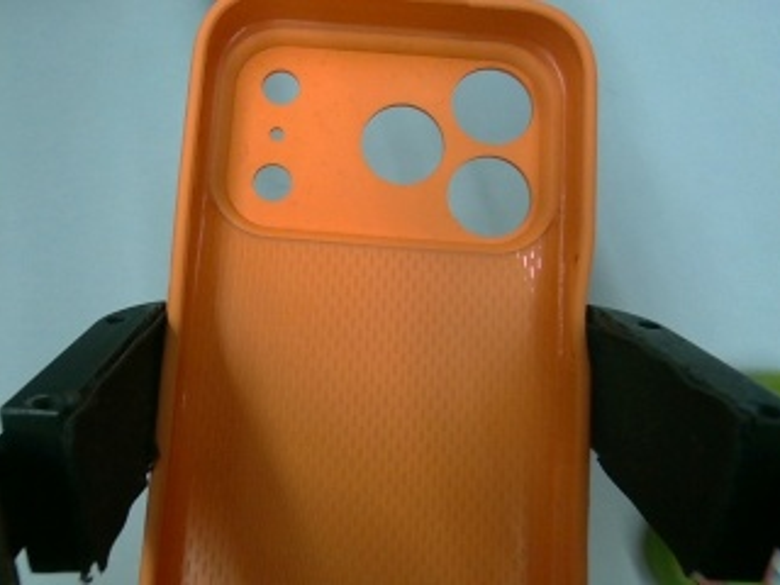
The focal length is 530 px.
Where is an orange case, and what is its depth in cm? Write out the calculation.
Location: (374, 420)
Opposite edges: (172, 288), (584, 296)
Apparent span = √((584 − 172)² + (296 − 288)²) = 412 px
True span ≈ 6.7 cm
Distance = focal length × true span / apparent span = 530 × 6.7 / 412 = 8.6 cm
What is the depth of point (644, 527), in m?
0.162
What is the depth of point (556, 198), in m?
0.090
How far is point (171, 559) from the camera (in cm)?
8.4
